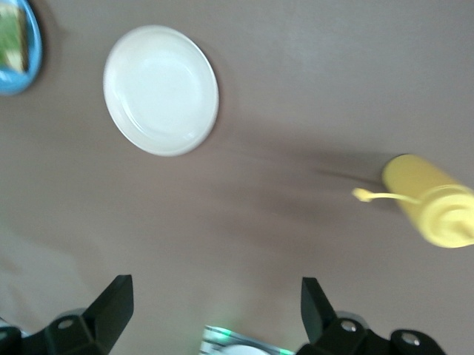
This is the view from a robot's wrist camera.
Hooking the cream plate located at <162, 89> and towing it leftward across the picture would take it which way, toward the centre or away from the centre?
A: toward the centre B: away from the centre
Answer: B
Is the gripper's left side, from the camera's view, the side facing the bottle located at <432, 203>?
A: yes B: no
Answer: B
